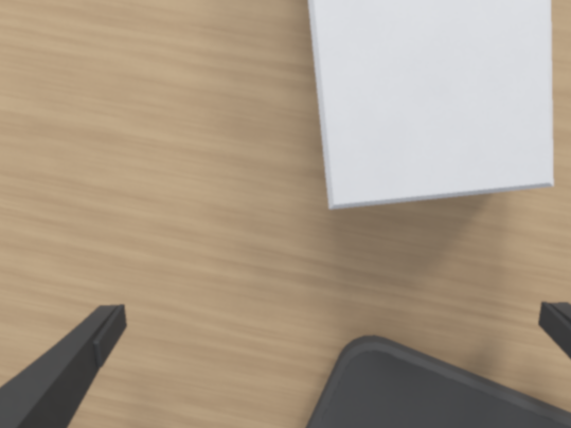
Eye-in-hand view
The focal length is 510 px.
depth of point column 288, row 0 = 136 mm
the block located at column 432, row 81 camera range = 111 mm
point column 495, row 24 camera distance = 108 mm
point column 121, row 119 camera range = 145 mm
the block located at column 432, row 81 / point column 193, row 99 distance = 66 mm
Distance (point column 194, row 20, point column 121, row 119) = 34 mm
measured distance point column 495, row 24 to point column 93, row 265 = 125 mm
